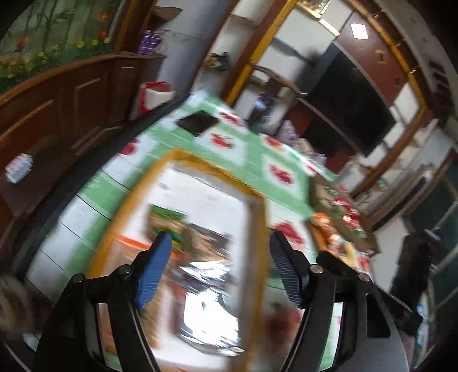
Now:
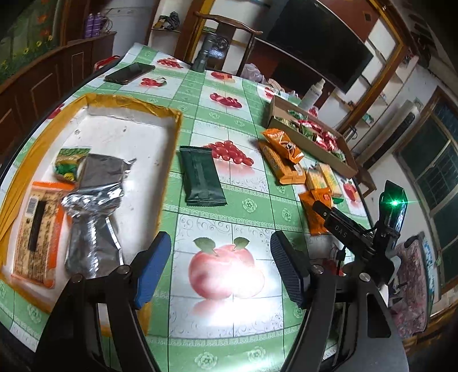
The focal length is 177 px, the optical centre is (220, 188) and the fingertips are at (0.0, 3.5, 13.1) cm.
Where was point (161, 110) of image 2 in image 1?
[248, 189]
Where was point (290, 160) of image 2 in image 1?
[331, 243]
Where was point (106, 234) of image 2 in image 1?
[226, 308]
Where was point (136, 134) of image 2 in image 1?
[225, 206]
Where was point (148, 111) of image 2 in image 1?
[234, 185]
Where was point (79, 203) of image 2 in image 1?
[197, 276]
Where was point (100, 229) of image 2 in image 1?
[222, 304]
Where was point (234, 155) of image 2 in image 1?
[292, 236]
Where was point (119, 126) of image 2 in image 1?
[208, 194]
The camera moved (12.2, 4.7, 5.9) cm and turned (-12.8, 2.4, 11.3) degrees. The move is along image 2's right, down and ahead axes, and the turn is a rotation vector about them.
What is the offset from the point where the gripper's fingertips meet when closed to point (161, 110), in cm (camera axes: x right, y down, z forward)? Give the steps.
Same point in image 1: (248, 189)
Lens distortion: too large to triangulate
Depth by eye ≈ 24.8 cm
Right of the camera ≈ -9.2 cm
Down from the camera ≈ -12.2 cm
From the fingertips = (right, down, depth) - fingertips = (-9.2, -12.2, 24.8) - (0.0, 3.5, 13.1) = (-9.2, -15.7, 11.7) cm
Between the fingers? no
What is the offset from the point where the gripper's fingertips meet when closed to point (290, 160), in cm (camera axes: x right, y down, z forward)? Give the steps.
Same point in image 1: (331, 243)
Lens distortion: too large to triangulate
Depth by eye ≈ 30.0 cm
Right of the camera ≈ 12.6 cm
Down from the camera ≈ -4.9 cm
From the fingertips = (right, down, depth) - fingertips = (12.6, -4.9, 30.0) - (0.0, 3.5, 13.1) = (12.6, -8.4, 16.9) cm
Between the fingers? no
